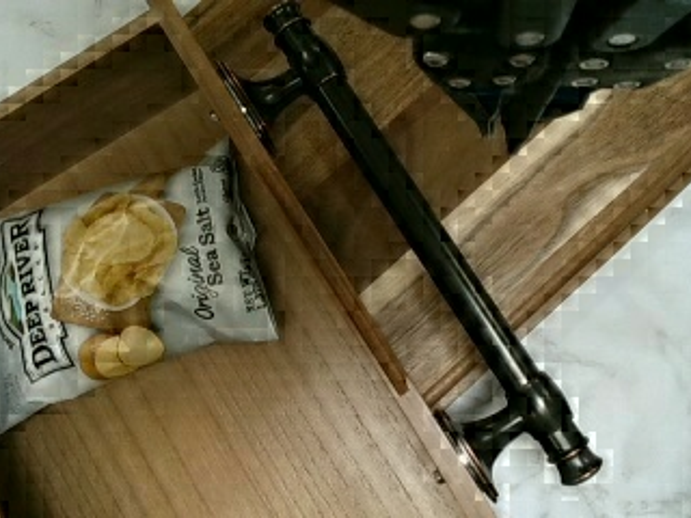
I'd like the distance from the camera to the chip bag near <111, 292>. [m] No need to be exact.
Roughly 0.38 m.
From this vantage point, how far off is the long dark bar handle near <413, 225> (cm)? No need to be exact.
36 cm.
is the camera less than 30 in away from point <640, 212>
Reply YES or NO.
YES.
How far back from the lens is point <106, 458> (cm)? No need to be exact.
Estimated at 41 cm.
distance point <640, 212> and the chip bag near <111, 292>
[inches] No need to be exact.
Approximately 13 in.
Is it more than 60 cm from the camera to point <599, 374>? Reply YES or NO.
NO.
